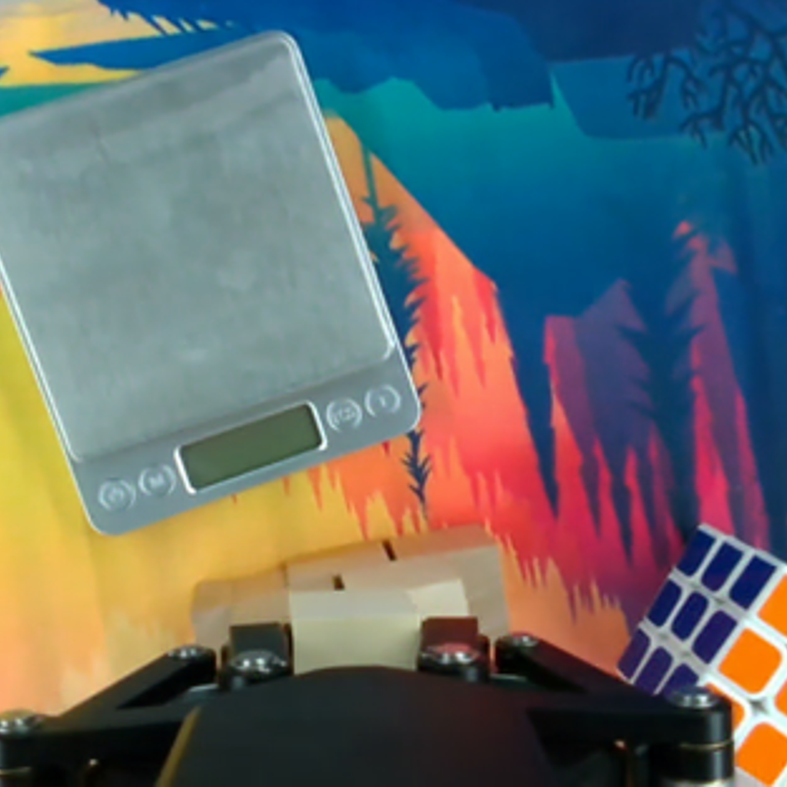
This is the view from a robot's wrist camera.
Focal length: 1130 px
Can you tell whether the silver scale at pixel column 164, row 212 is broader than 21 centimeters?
No.

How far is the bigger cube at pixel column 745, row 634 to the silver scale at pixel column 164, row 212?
It comes to 20.4 centimeters.

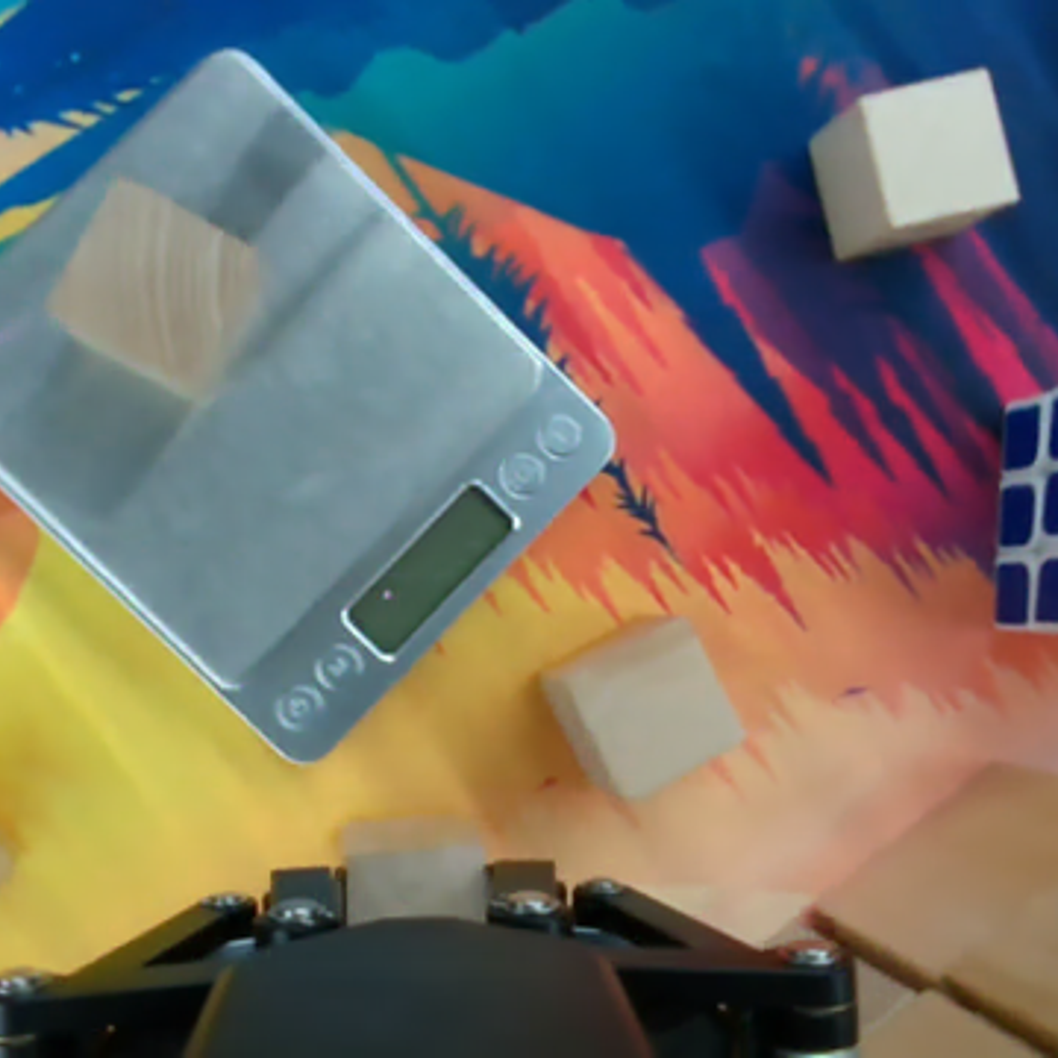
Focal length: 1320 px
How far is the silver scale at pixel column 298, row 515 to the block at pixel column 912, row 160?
It comes to 15.6 centimeters.

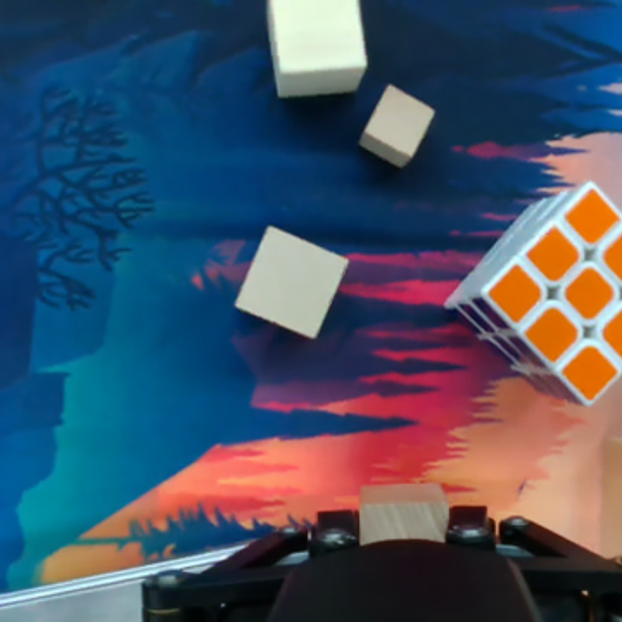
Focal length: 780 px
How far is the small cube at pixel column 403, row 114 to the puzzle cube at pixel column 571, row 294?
It comes to 9.2 centimeters.

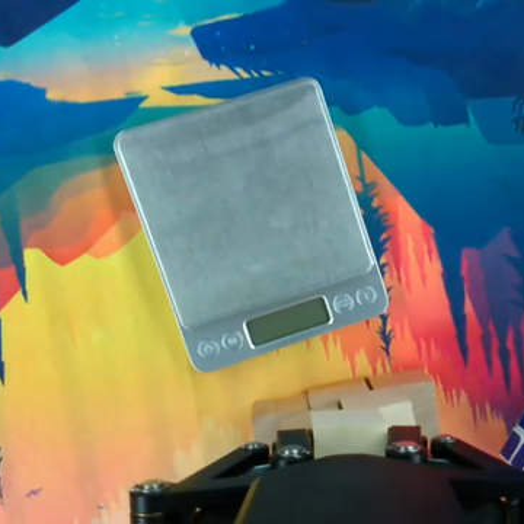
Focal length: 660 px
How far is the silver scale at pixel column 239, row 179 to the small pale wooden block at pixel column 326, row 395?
It comes to 11.7 centimeters.

